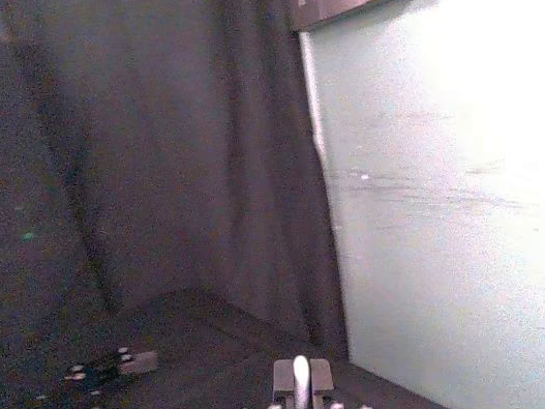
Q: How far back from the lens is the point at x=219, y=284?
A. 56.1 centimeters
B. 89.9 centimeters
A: B
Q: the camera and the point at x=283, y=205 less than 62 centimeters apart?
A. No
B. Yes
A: A
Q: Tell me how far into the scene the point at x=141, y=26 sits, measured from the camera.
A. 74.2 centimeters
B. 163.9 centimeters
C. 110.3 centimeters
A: A
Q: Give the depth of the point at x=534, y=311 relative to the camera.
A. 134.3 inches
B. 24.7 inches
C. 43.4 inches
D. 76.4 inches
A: B
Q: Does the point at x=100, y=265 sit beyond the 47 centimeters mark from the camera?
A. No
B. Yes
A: B
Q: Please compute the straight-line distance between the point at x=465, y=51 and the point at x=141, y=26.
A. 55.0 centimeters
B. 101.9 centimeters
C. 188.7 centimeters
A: A
